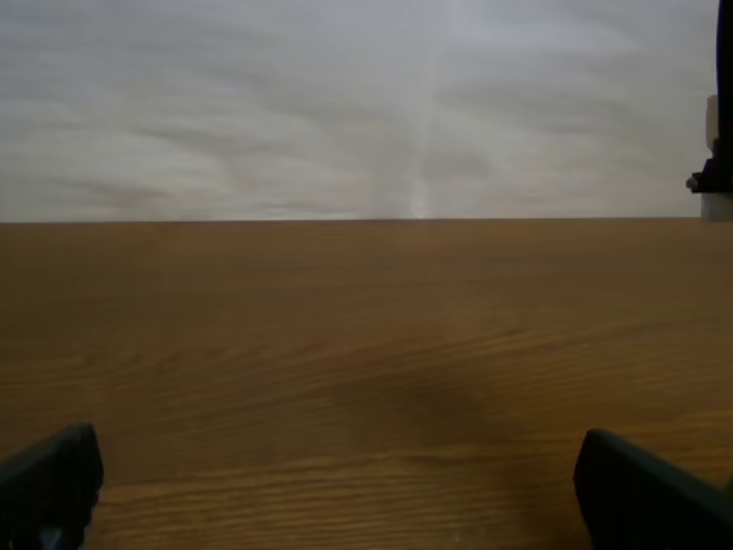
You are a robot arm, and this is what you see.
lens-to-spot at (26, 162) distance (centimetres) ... 52.3
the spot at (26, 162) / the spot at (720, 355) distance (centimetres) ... 73.1
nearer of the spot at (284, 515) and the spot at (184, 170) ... spot at (284, 515)
